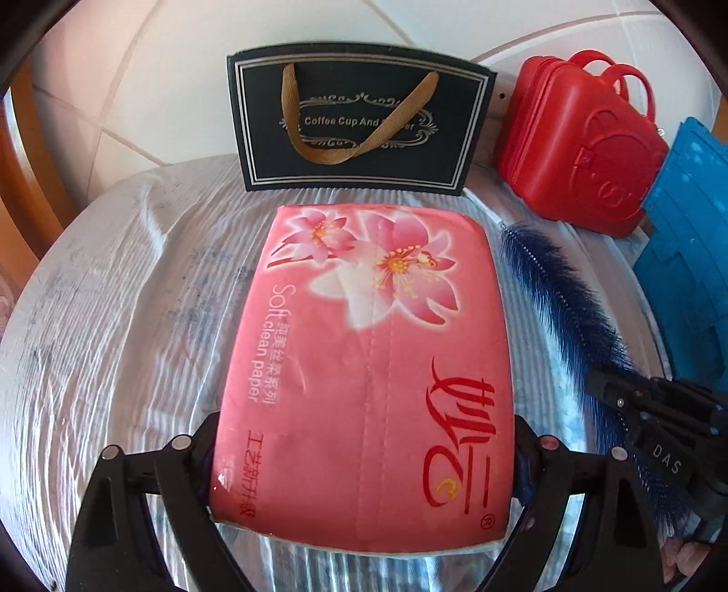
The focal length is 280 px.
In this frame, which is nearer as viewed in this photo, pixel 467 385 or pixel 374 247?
pixel 467 385

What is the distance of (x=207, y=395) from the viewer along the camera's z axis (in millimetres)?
176

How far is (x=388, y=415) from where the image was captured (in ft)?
0.243

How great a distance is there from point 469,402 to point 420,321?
0.030 m

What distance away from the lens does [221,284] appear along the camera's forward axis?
229 millimetres

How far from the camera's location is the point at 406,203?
307mm

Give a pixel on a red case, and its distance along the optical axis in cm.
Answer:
[578, 150], 21.4 cm

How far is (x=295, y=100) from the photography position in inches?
8.25

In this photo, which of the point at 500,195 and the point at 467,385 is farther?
the point at 500,195

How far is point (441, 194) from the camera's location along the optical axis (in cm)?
32.1

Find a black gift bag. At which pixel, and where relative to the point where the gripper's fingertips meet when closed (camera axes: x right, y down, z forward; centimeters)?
[360,123], offset (-0.3, -22.3, 11.3)

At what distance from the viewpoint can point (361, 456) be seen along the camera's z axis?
0.068 meters

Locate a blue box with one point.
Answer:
[683, 255]

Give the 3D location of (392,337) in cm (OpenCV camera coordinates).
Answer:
(0.9, 1.0, 8.6)

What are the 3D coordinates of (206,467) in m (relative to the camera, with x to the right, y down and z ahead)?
(-0.048, 0.050, 0.066)

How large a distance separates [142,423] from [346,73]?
35.3 cm

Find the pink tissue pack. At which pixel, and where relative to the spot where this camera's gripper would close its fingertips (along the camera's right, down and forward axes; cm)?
[364,374], offset (0.1, -1.5, -5.0)

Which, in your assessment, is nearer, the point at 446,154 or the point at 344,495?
the point at 344,495

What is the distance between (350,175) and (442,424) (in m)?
0.295

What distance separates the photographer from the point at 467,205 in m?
0.316

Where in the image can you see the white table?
(114, 296)

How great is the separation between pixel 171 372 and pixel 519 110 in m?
0.470
